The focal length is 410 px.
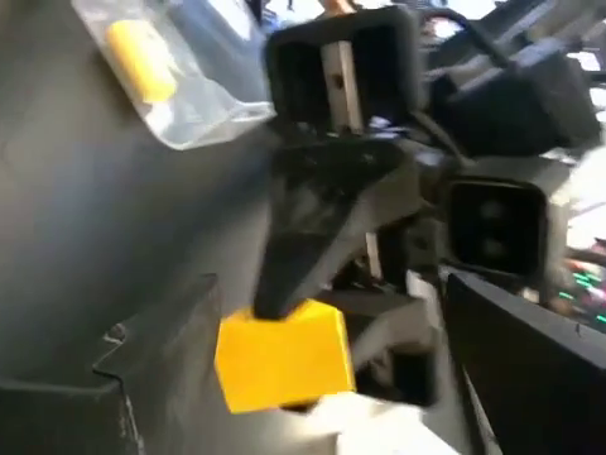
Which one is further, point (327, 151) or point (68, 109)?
point (68, 109)

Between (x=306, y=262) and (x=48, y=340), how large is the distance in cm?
16.6

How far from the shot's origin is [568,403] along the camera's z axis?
0.213 feet

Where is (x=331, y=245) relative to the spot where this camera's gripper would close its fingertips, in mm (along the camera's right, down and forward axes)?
(-2, -12, 26)

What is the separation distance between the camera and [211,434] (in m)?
0.27

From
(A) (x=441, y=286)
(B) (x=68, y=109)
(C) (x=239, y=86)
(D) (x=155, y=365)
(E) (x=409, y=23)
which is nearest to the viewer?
(D) (x=155, y=365)

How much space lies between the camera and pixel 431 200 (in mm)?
179

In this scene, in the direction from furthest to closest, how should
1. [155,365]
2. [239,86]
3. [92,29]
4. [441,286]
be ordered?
[239,86]
[92,29]
[441,286]
[155,365]

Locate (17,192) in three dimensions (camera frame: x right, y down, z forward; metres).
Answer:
(-0.166, -0.020, 0.236)

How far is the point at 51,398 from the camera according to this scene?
1.74 inches

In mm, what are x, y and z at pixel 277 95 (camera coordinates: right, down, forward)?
(-10, -54, 166)

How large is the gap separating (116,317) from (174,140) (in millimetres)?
171

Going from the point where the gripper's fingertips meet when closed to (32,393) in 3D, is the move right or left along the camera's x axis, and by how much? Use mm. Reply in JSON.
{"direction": "left", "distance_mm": 39}

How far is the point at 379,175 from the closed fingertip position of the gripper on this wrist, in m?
0.05

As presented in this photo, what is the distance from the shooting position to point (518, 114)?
0.658ft

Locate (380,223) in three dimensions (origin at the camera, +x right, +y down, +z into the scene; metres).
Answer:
(0.028, -0.002, 0.149)

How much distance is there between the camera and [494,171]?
0.557 feet

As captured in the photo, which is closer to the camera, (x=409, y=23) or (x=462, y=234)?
(x=409, y=23)

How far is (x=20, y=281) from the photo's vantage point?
217 mm

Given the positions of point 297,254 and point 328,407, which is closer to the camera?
point 297,254

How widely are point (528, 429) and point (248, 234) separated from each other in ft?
1.09

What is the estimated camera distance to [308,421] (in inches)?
13.43

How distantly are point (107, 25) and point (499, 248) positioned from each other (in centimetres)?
35.1

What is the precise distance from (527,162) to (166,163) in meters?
0.28

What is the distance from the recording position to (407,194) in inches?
5.84

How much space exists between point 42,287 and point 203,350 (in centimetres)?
17.9

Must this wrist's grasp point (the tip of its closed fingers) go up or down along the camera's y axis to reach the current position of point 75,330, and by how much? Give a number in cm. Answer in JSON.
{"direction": "down", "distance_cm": 4.0}
